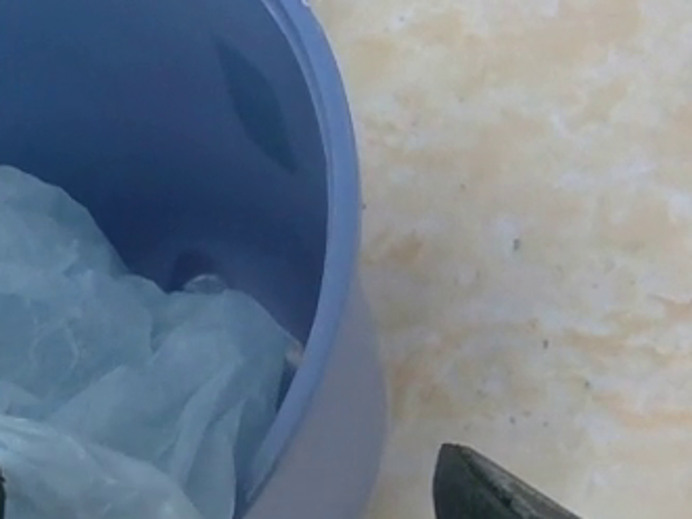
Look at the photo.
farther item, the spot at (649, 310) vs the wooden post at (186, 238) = Wooden post not visible
